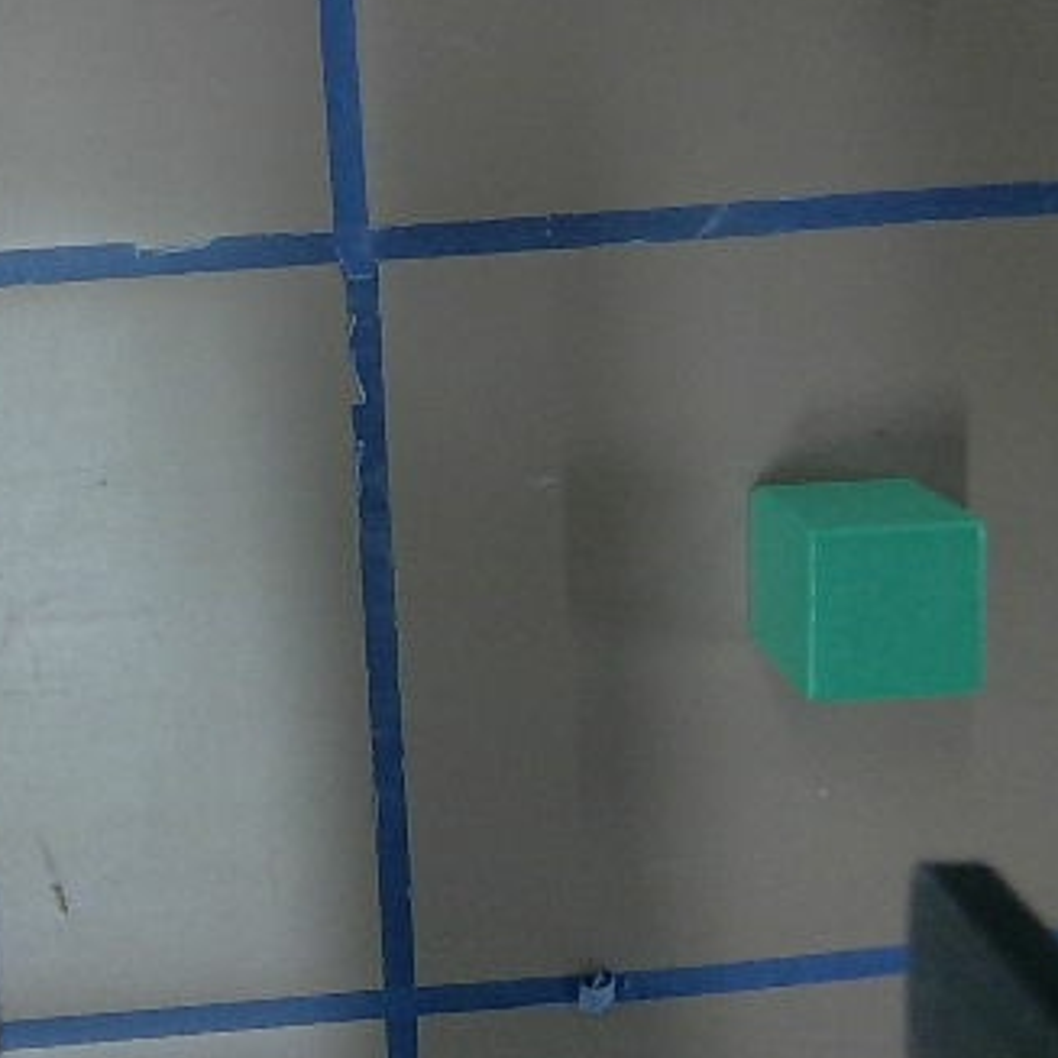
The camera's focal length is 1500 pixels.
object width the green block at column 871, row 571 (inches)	2.5
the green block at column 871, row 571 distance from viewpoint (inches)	15.9
